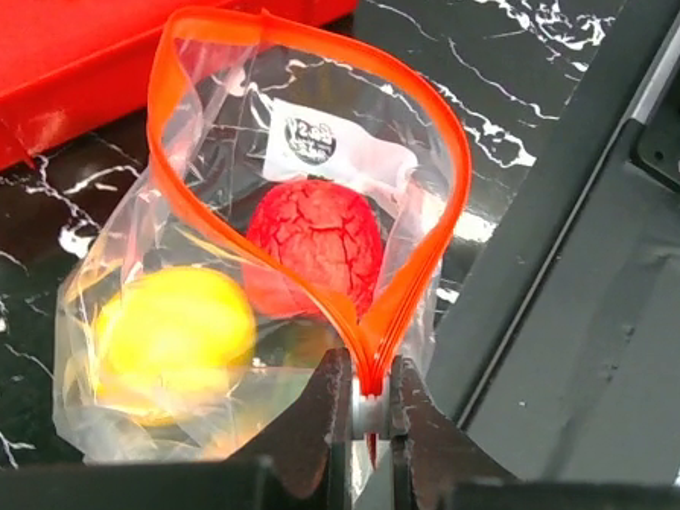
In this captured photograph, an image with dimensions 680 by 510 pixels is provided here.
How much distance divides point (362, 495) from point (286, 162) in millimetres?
174

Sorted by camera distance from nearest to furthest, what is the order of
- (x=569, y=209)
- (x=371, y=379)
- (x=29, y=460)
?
(x=371, y=379)
(x=29, y=460)
(x=569, y=209)

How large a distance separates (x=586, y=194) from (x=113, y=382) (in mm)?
298

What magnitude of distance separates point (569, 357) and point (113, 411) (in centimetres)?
24.6

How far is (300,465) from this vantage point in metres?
0.08

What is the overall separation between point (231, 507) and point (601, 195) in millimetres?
374

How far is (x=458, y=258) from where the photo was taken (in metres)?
0.35

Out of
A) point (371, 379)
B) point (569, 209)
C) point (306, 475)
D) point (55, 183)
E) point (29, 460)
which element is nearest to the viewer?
point (306, 475)

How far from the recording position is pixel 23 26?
0.36 meters

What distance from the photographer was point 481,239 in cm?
35.2

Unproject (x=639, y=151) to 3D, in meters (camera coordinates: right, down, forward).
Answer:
(0.192, -0.066, 0.370)

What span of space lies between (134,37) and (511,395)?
0.862 feet

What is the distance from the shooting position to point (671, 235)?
0.36m

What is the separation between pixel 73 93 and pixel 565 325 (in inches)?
11.38

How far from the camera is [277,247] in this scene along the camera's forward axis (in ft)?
0.80

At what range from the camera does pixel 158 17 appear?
0.29 m

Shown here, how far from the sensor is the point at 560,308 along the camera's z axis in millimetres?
342

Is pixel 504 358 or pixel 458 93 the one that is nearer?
pixel 504 358

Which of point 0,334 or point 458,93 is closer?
point 0,334

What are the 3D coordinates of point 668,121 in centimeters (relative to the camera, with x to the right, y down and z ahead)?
(21.5, -8.8, 37.9)

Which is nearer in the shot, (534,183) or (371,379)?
(371,379)

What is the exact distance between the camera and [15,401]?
11.93 inches

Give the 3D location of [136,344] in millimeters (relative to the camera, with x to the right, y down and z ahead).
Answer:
(-71, 32, 211)
